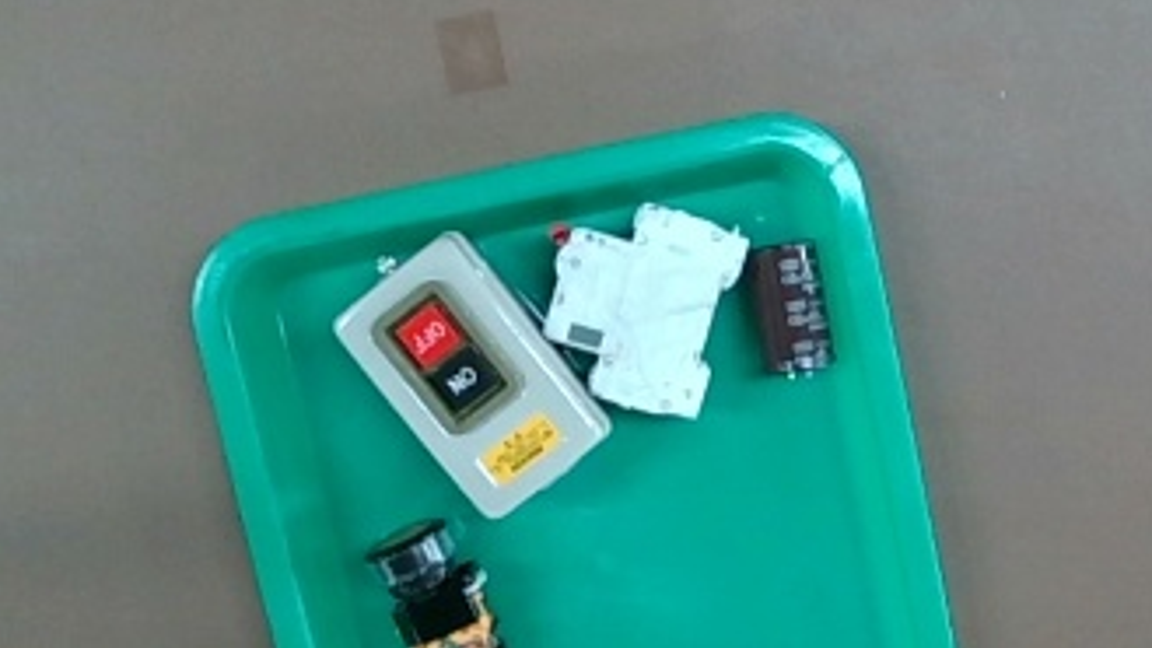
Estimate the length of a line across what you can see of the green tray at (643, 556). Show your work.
Real size: about 26.2 cm
Endpoints: (273, 635), (924, 498)
Size in pixels = sqrt((924 - 273)^2 + (635 - 498)^2) = 665 px
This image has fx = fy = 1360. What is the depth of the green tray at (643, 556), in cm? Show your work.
Distance = focal length * real size / size in pixels = 1360 * 26.2 / 665 = 53.6 cm
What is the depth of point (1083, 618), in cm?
58.3
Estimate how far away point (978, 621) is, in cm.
57.9
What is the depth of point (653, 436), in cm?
55.6
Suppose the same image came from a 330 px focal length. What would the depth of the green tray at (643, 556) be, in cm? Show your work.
Distance = focal length * real size / size in pixels = 330 * 26.2 / 665 = 13.0 cm
